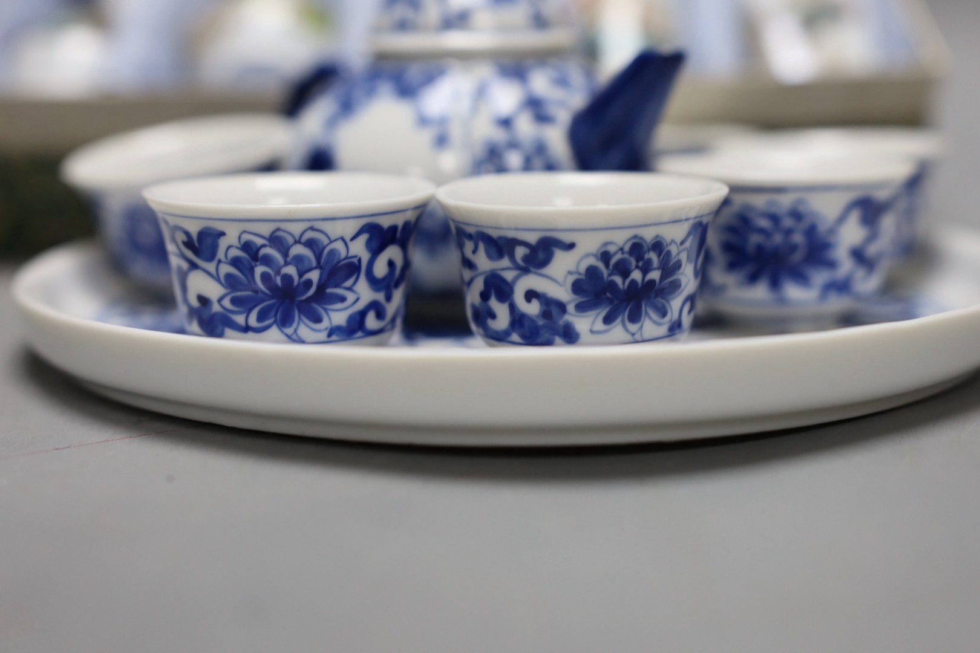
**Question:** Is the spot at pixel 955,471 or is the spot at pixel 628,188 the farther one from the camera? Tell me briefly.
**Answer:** The spot at pixel 628,188 is further.

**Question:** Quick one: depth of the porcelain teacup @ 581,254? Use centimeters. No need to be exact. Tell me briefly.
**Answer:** It's about 30 cm away.

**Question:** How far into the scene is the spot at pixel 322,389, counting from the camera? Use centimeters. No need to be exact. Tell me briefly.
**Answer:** 29 cm from the camera.

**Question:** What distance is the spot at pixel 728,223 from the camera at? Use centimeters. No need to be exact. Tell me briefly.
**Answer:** Depth: 36 cm.

